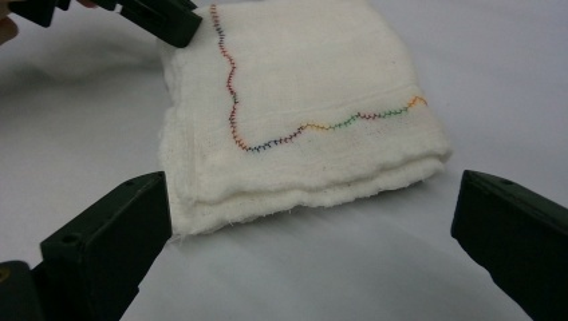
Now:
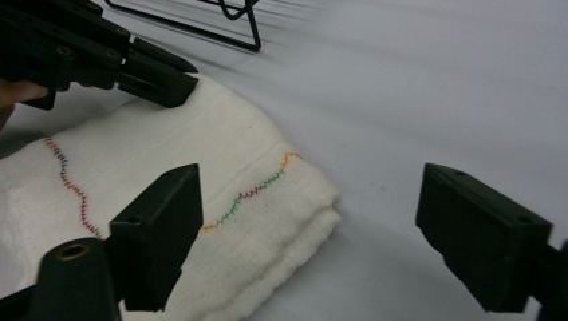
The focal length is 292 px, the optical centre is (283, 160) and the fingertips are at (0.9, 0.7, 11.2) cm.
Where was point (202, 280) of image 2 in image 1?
[301, 163]
